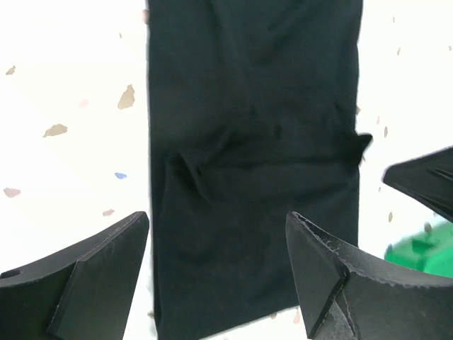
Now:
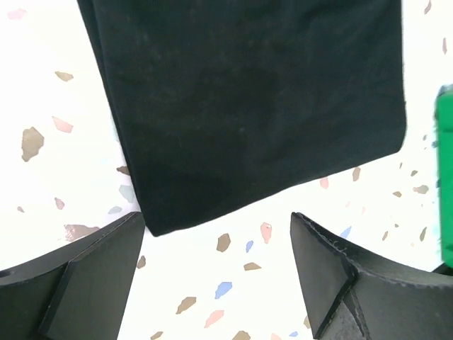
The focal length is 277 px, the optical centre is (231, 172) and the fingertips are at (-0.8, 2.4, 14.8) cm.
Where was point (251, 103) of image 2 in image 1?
[250, 254]
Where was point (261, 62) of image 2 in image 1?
[260, 226]
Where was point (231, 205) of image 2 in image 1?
[222, 330]
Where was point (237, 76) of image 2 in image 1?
[243, 235]
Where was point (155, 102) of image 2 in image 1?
[186, 251]
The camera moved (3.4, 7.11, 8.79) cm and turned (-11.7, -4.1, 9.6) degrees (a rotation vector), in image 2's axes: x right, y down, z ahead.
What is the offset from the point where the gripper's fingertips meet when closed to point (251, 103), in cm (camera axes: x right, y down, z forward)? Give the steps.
Match in image 1: (250, 254)
Lens distortion: small
With the camera's turn undone = (250, 254) rotated by (11.7, 4.1, -9.6) degrees = (277, 190)
Parallax in y = 190 − 103 = 87 px
Pixels from centre = 190 − 172 = 18 px
Depth = (focal length × move down − pixels from centre × move ahead) ÷ parallax = (277 × 7.11 − 18 × 8.79) ÷ 87 = (1969.47 − 158.22) ÷ 87 = 1811.25 ÷ 87 = 20.8 cm
Right of the camera = (x − centre x) × depth ÷ focal length = (251 − 231) × 20.8 ÷ 277 = 1.5 cm
Down from the camera = (y − centre y) × depth ÷ focal length = (103 − 172) × 20.8 ÷ 277 = -5.2 cm
Offset = (right, down, depth) − fingertips = (1.5, -5.2, 20.8) − (-0.8, 2.4, 14.8) = (2.3, -7.6, 6.0) cm
Would closing now pinch that exact spot? no
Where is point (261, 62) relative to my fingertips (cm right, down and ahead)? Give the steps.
Match in image 1: (260, 226)
Lens distortion: small
With the camera's turn undone = (260, 226) rotated by (11.7, 4.1, -9.6) degrees = (283, 162)
Parallax in y = 162 − 62 = 100 px
Pixels from centre = 162 − 172 = -10 px
Depth = (focal length × move down − pixels from centre × move ahead) ÷ parallax = (277 × 7.11 − (-10) × 8.79) ÷ 100 = (1969.47 − (-87.9)) ÷ 100 = 2057.37 ÷ 100 = 20.6 cm
Right of the camera = (x − centre x) × depth ÷ focal length = (261 − 231) × 20.6 ÷ 277 = 2.2 cm
Down from the camera = (y − centre y) × depth ÷ focal length = (62 − 172) × 20.6 ÷ 277 = -8.2 cm
Offset = (right, down, depth) − fingertips = (2.2, -8.2, 20.6) − (-0.8, 2.4, 14.8) = (3.0, -10.6, 5.8) cm
Would closing now pinch that exact spot? no
